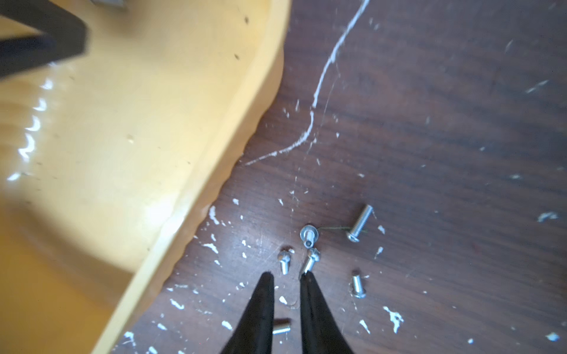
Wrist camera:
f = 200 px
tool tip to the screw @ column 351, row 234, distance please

about 5.3 centimeters

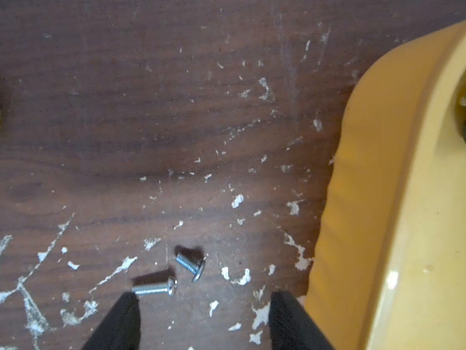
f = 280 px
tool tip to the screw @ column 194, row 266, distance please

about 5.2 centimeters

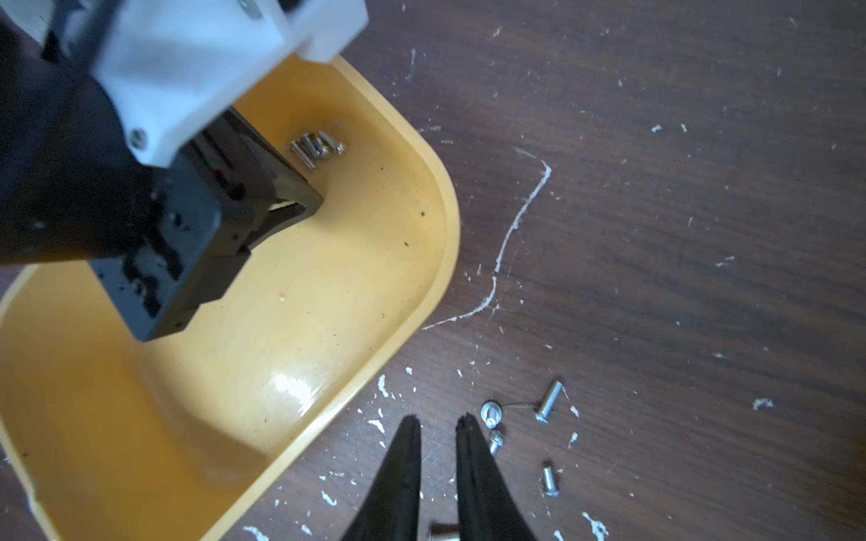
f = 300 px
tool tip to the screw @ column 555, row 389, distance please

about 10.2 centimeters

